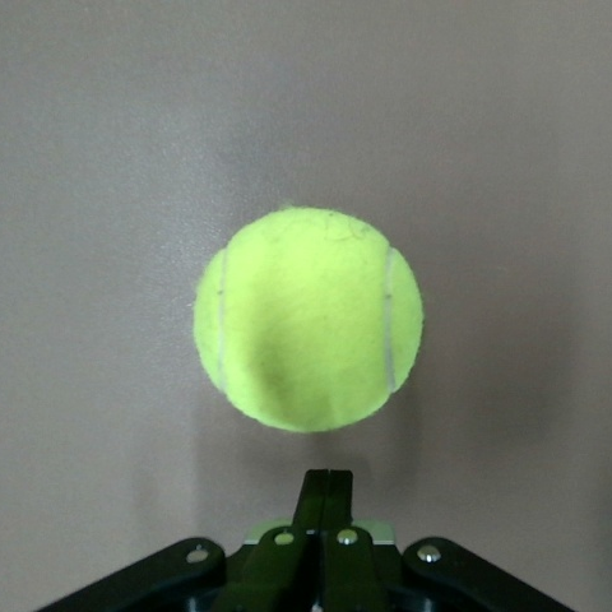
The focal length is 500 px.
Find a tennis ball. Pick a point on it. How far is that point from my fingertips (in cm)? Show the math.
Where the fingertips would meet: at (327, 498), depth: about 16.4 cm
Tennis ball: at (307, 309), depth: about 12.5 cm
Ahead = object depth - fingertip depth = 12.5 - 16.4 = -3.9 cm
Right of the fingertips: about -0.2 cm
Down from the fingertips: about -6.3 cm
Straight-line distance = sqrt(ahead^2 + right^2 + down^2) = sqrt((-3.9)^2 + (-0.2)^2 + (-6.3)^2) = 7.4 cm
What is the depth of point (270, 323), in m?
0.126
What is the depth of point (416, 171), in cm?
17.8
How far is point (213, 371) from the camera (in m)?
0.136
